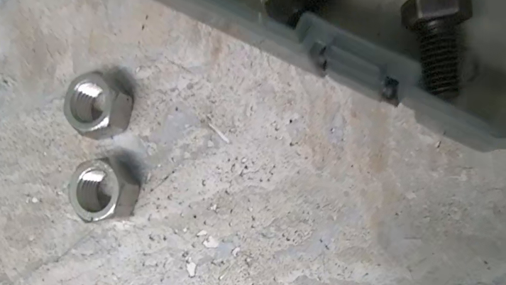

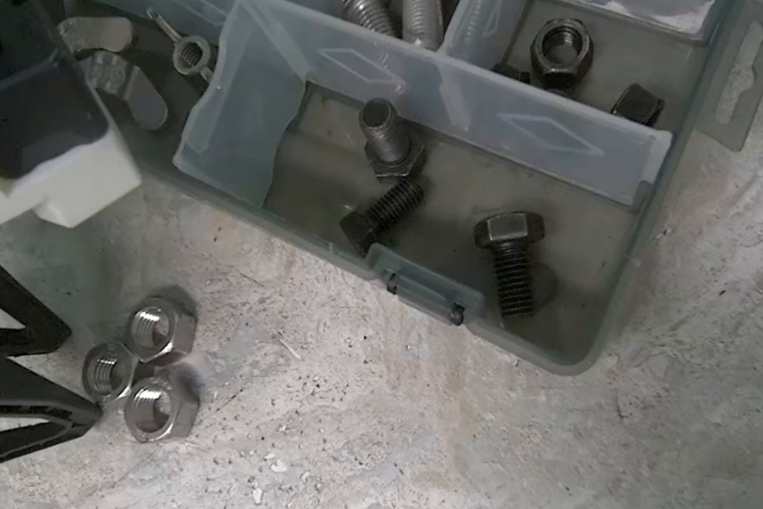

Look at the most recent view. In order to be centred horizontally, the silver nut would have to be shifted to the right.
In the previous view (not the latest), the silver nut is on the left.
